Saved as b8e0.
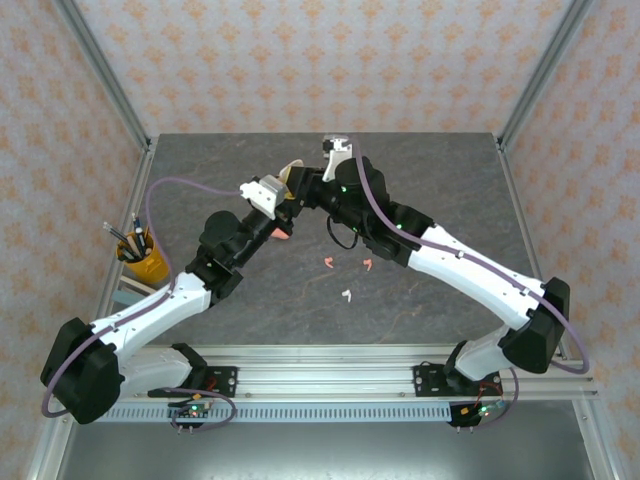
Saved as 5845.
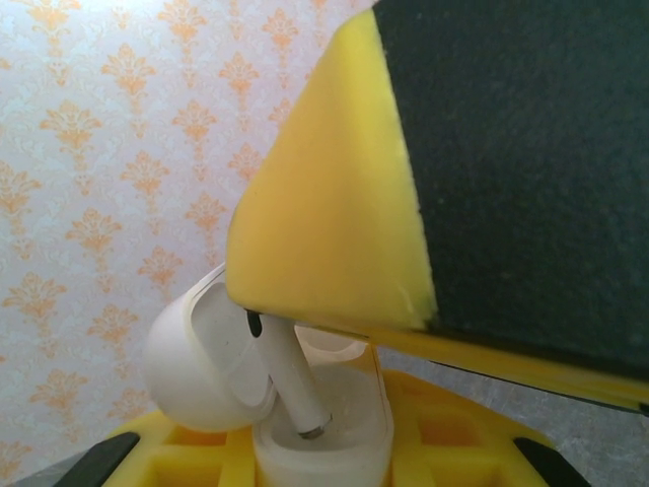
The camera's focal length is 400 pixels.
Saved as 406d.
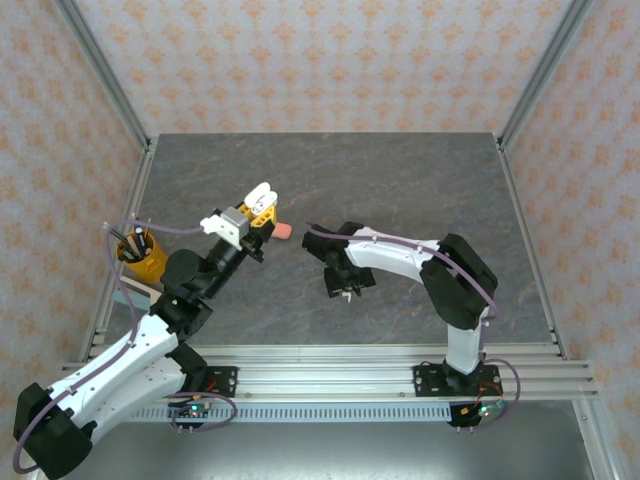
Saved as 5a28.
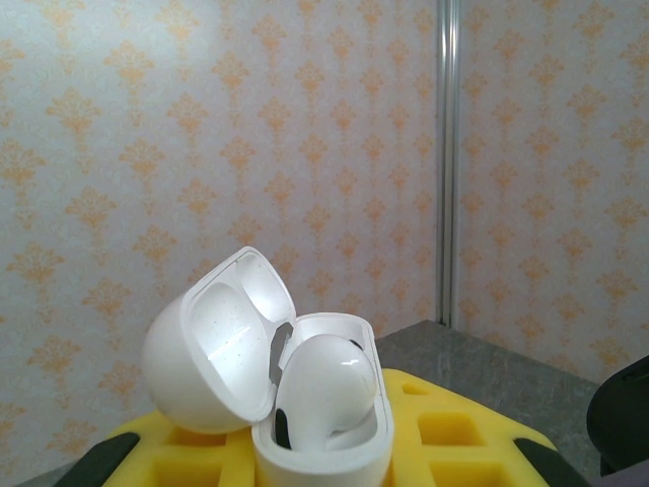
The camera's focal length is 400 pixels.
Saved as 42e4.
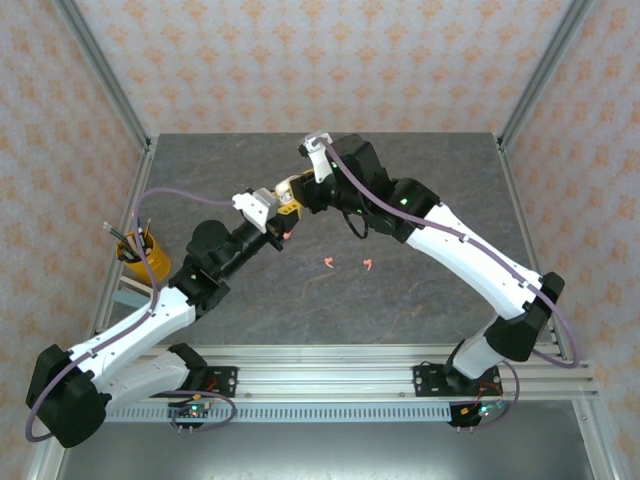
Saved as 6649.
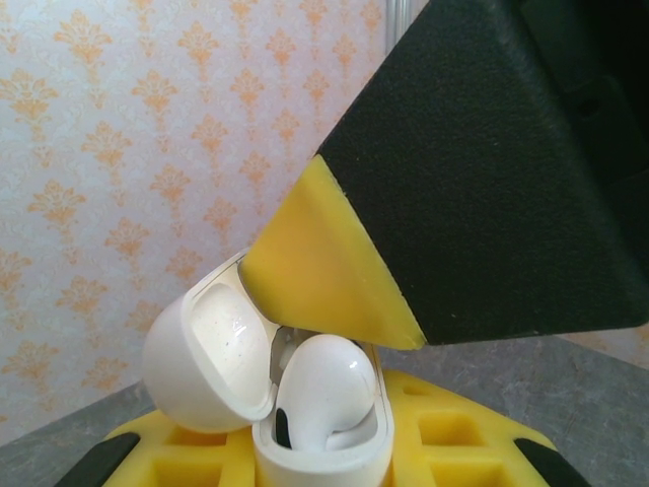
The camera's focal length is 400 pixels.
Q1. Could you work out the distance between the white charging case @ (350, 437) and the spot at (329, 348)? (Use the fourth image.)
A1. Around 0.014 m.

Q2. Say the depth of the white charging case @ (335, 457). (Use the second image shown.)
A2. Around 0.053 m.

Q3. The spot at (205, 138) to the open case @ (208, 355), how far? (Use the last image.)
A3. Around 0.579 m.

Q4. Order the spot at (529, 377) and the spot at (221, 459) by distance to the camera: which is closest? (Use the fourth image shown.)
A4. The spot at (221, 459).

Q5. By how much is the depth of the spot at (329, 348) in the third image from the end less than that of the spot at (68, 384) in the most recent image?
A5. 0.464 m.

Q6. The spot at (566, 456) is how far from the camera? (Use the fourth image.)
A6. Around 0.515 m.

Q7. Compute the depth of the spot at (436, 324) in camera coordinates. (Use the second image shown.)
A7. Around 0.029 m.

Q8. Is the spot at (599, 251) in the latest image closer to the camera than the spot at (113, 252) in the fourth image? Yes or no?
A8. Yes.

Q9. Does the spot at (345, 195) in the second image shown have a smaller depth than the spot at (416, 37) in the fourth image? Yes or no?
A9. Yes.

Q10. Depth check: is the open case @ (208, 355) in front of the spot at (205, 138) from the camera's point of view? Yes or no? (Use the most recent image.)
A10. Yes.

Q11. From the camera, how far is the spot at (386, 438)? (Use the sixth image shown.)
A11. Around 0.055 m.

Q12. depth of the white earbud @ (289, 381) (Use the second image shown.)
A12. Around 0.062 m.

